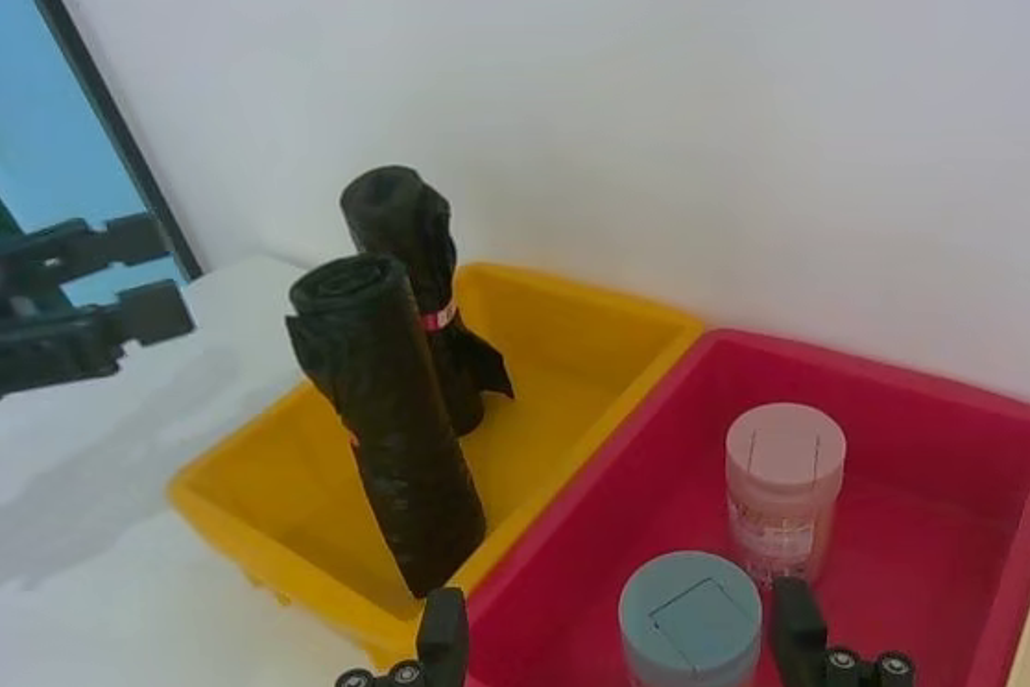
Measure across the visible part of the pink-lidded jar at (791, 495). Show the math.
True span ~ 4.5 cm
Opposite edges: (728, 495), (837, 495)
Span in the image = 837 - 728 = 109 px
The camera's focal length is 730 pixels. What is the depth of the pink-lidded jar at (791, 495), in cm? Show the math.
Distance = focal length * true span / span in the image = 730 * 4.5 / 109 = 30.1 cm
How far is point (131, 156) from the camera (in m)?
0.724
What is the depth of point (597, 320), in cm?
44.0
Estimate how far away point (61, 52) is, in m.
0.650
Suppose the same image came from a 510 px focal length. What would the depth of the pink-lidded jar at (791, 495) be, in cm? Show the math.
Distance = focal length * true span / span in the image = 510 * 4.5 / 109 = 21.1 cm
